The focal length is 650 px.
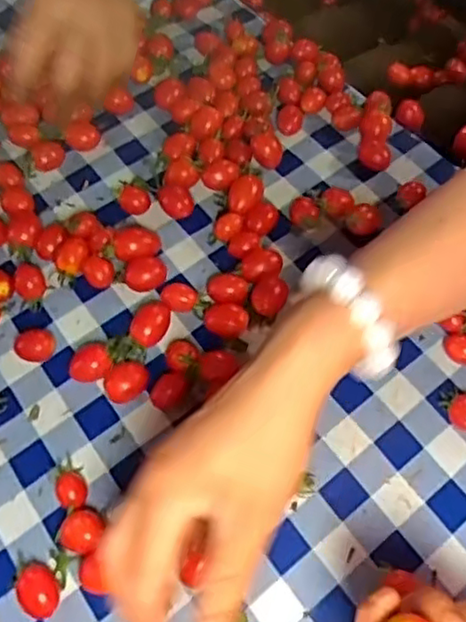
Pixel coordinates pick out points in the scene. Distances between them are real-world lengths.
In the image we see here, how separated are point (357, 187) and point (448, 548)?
293 mm

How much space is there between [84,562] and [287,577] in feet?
0.404

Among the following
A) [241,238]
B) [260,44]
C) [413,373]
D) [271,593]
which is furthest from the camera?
[260,44]

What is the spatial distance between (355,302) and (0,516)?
0.948 feet

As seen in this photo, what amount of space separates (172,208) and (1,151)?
0.186 meters

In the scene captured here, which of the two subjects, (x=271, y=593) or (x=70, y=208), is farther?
(x=70, y=208)

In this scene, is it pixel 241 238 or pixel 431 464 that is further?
pixel 241 238

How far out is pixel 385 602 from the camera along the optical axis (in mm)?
287

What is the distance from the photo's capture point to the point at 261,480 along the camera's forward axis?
294mm

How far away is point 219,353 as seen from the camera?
0.471m

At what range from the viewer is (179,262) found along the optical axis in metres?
0.538

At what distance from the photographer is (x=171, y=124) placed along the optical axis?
606mm

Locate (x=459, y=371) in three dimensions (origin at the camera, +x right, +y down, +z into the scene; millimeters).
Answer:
(162, 43, 458)

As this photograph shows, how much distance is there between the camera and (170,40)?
0.662m

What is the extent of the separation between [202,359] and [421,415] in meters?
0.157

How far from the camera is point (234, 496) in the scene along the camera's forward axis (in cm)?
29.6

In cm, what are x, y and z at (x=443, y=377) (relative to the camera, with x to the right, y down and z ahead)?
(15.0, 4.7, 46.0)

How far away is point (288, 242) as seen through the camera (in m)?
0.531

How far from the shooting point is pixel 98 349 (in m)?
0.483

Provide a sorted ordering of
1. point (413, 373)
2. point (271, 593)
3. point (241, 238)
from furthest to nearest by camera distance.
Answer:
point (241, 238) → point (413, 373) → point (271, 593)

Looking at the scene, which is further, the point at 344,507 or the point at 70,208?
the point at 70,208

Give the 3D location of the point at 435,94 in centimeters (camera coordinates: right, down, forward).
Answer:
(21.7, -23.2, 66.7)

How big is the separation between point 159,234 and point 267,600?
286mm
